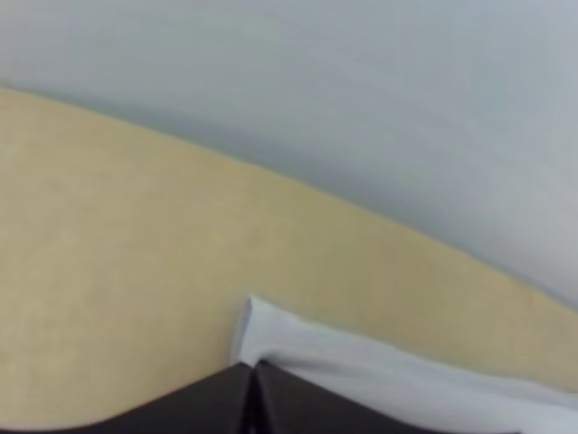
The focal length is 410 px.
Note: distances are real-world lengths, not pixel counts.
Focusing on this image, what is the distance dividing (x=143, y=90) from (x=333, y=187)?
0.586ft

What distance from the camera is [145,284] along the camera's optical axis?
230 mm

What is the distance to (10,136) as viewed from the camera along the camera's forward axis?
0.823ft

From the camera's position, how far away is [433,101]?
294 millimetres

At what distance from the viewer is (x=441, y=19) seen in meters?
0.244

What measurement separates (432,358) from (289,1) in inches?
10.56

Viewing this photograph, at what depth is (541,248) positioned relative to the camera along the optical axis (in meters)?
0.398

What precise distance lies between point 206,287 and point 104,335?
69 mm

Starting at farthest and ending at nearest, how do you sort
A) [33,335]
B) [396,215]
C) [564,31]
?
[396,215] → [564,31] → [33,335]

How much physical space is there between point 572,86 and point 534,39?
0.188 feet

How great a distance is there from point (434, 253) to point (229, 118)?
20.8 cm

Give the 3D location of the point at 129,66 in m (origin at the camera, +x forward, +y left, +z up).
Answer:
(0.280, 0.117, 0.117)

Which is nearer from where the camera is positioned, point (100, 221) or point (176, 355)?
point (176, 355)

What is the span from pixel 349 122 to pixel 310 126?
31mm

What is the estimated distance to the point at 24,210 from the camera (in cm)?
22.4

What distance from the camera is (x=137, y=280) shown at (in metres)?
0.229

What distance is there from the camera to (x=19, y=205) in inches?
8.82

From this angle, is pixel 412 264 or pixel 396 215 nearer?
pixel 412 264

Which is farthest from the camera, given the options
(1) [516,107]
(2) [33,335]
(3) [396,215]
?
(3) [396,215]

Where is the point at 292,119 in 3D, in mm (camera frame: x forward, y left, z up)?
(314, -4, 76)

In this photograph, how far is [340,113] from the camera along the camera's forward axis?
1.011 feet

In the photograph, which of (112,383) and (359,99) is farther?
(359,99)

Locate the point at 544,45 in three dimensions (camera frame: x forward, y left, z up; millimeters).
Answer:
(243, -189, 131)
